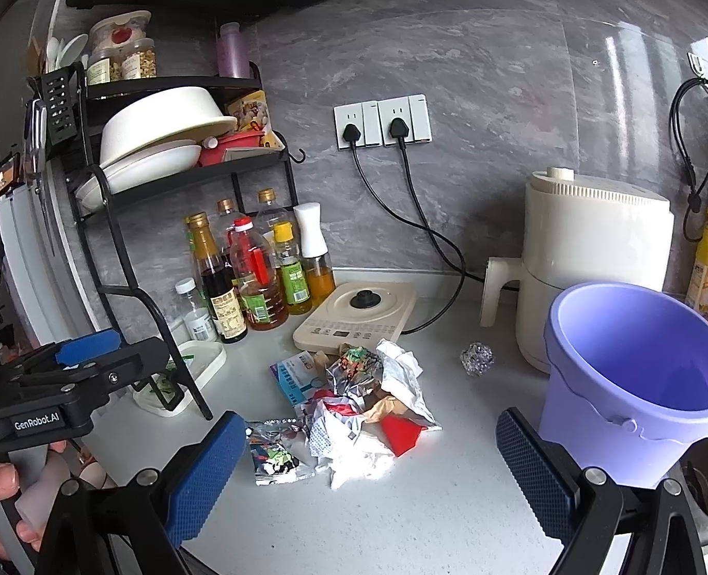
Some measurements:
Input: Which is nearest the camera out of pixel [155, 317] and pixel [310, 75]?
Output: Pixel [155, 317] sits closer.
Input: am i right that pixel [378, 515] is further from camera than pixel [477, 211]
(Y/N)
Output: N
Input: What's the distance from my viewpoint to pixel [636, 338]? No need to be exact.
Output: Approximately 237 millimeters.
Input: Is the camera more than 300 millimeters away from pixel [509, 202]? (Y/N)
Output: Y
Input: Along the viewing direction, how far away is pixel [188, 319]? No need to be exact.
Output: It's about 561 millimeters away.
